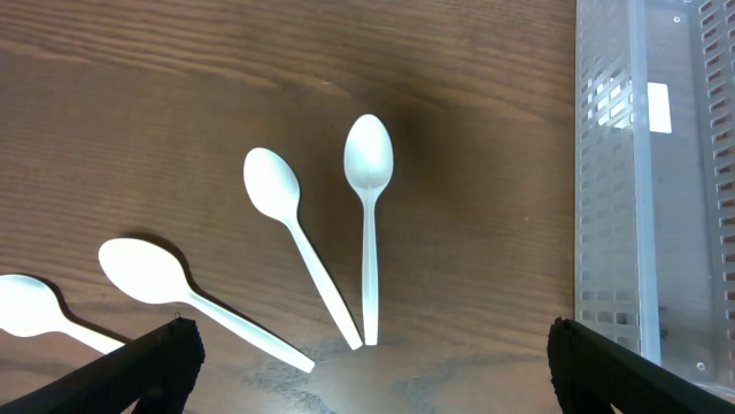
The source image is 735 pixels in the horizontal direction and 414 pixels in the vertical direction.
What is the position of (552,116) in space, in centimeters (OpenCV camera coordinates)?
(15.1, -7.5, 30.7)

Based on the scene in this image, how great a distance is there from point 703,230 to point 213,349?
375 millimetres

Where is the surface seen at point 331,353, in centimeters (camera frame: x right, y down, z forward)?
(-2.8, 10.2, 26.0)

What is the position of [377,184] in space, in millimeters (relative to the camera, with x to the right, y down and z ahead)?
(5, -17, 281)

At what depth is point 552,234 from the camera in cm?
28.5

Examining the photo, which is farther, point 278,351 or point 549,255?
point 549,255

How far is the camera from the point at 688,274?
27.6 cm

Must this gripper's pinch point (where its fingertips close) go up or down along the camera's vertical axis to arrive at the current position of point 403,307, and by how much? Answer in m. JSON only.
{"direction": "down", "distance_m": 0.038}

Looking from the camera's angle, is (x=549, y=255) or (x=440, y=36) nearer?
(x=549, y=255)

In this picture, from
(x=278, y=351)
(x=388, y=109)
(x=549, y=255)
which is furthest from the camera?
(x=388, y=109)

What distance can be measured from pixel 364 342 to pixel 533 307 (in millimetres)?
125

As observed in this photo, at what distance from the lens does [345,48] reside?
1.032 feet

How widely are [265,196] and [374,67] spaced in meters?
0.140

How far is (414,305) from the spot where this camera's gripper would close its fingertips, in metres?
0.180

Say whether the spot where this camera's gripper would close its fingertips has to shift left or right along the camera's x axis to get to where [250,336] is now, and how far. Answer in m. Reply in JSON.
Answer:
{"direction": "left", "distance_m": 0.083}

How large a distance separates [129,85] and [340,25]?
181 millimetres

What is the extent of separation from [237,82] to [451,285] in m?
0.234

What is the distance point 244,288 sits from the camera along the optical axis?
268 mm

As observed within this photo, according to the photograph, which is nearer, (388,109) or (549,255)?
(549,255)

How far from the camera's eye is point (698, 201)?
0.288 metres

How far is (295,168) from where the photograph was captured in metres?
0.289

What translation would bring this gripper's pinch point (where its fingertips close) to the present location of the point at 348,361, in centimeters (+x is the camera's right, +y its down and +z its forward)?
(-1.5, 7.3, 16.4)

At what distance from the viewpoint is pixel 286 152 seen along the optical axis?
11.49 inches

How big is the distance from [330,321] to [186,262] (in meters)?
0.113

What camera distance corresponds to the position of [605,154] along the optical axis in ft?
0.816

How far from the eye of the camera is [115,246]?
26.6 centimetres

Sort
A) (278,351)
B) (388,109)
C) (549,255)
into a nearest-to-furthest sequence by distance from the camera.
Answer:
(278,351) < (549,255) < (388,109)
